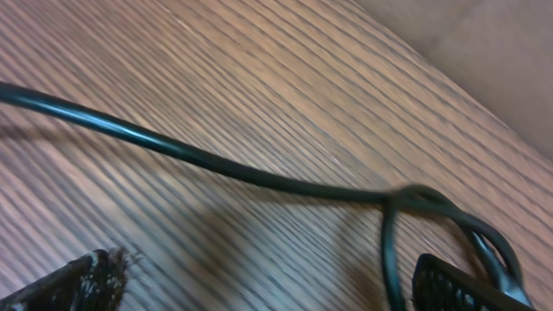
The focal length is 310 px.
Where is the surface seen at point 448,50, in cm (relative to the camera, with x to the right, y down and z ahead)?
(8.8, -5.4, 15.7)

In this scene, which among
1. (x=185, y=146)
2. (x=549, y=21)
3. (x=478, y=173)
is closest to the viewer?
(x=185, y=146)

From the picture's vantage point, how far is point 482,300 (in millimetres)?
67

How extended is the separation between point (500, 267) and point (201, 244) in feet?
0.393

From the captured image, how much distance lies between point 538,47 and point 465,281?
0.117 m

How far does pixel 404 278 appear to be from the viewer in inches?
4.84

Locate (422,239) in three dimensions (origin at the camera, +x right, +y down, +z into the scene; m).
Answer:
(0.062, 0.036, 0.130)

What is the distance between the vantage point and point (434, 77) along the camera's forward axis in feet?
0.535

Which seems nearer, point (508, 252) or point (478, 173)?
point (508, 252)

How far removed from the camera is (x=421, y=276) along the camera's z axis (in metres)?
0.092

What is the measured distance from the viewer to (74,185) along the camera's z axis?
10.6 centimetres

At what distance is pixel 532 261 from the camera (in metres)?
0.138

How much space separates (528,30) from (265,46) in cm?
11.2

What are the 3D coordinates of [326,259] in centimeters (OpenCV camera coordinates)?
(1.9, 4.0, 11.8)

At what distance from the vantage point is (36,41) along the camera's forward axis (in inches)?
4.77

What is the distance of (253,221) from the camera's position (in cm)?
11.7

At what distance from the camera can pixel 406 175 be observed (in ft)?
0.456

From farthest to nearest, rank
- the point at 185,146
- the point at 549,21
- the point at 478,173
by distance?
the point at 478,173 > the point at 549,21 > the point at 185,146

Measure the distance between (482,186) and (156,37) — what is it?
0.545 feet

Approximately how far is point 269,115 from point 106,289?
0.286ft

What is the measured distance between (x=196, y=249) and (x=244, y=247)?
0.017 m

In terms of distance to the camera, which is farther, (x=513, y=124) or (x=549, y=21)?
(x=513, y=124)

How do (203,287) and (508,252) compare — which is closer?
(203,287)
